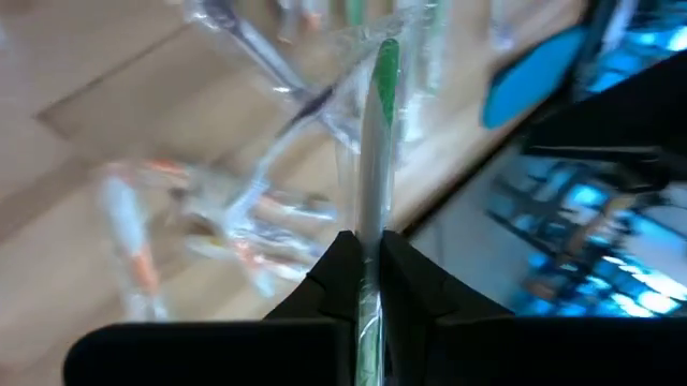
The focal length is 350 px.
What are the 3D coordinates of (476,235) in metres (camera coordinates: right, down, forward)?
(1.289, 0.432, 3.346)

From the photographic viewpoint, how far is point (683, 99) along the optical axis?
163 mm

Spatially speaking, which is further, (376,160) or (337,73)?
(337,73)

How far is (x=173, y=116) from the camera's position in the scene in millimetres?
198

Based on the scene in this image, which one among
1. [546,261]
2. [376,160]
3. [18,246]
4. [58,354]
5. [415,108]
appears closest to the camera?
[376,160]

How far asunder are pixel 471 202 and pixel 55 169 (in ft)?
10.236

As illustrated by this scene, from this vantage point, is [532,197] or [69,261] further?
[532,197]

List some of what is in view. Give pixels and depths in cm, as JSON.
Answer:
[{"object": "green-and-white toothbrush", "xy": [374, 161], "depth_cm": 9.7}]

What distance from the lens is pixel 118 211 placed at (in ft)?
0.667

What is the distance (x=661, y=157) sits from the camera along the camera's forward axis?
0.550 ft

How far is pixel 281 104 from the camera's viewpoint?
241 millimetres

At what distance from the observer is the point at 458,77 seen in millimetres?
367

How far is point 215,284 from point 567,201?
11.418 feet

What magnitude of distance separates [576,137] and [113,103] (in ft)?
0.798

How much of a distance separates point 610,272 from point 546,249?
0.541m

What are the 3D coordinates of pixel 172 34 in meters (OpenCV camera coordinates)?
(-0.085, -0.079, 0.175)

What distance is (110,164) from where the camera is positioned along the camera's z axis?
18.9 cm

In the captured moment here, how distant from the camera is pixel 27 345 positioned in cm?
21.8
